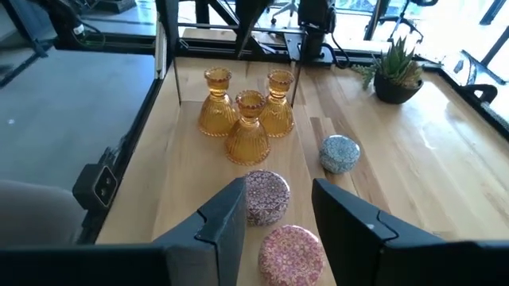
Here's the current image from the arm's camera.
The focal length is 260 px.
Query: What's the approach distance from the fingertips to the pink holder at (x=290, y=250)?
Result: 10 centimeters
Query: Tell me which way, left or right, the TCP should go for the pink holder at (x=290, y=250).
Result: right
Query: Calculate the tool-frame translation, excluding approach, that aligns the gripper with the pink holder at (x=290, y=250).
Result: 2 centimeters to the right, 13 centimeters down
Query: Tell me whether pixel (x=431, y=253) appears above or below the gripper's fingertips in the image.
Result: below
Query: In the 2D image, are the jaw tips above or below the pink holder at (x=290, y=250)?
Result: above
